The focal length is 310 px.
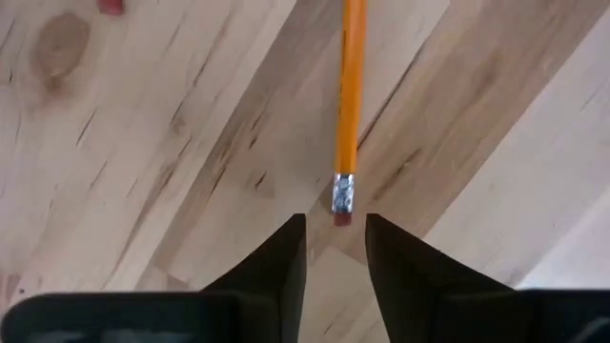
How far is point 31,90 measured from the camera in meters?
0.112

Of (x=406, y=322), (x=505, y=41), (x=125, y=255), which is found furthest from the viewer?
(x=125, y=255)

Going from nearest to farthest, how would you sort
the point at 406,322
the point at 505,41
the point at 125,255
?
1. the point at 406,322
2. the point at 505,41
3. the point at 125,255

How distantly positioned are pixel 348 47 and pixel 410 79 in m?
0.024

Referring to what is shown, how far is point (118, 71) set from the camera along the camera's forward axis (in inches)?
4.33

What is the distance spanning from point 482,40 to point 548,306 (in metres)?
0.096

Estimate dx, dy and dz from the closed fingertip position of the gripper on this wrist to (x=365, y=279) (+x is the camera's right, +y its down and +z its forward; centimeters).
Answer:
(1.2, 2.4, 1.6)

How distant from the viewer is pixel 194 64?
10.9cm

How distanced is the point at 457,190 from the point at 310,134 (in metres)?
0.059

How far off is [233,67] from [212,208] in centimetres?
5.3

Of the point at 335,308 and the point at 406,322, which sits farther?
the point at 335,308

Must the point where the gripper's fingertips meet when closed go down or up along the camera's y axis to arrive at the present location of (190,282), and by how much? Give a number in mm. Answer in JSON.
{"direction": "down", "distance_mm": 27}

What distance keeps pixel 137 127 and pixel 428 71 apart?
107 millimetres

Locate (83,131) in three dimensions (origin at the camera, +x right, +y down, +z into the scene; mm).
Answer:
(-85, -16, 115)

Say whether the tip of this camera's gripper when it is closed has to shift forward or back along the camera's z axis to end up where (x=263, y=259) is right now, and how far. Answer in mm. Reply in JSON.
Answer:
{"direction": "back", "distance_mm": 38}

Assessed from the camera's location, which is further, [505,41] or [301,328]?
[301,328]

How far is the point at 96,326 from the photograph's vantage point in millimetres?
36

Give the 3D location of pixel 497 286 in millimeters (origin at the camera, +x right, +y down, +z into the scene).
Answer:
(36, 22, 59)

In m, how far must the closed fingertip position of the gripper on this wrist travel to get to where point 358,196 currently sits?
0.015

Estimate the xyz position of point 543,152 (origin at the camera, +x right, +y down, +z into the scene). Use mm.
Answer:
(85, -8, 111)

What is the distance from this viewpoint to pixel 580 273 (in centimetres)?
12.1

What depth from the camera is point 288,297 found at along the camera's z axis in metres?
0.069

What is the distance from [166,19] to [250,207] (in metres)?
0.072

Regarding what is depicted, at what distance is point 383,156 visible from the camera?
0.114 metres

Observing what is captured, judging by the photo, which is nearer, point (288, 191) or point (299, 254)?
point (299, 254)

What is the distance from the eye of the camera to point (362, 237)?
121mm

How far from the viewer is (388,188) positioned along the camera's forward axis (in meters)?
0.116
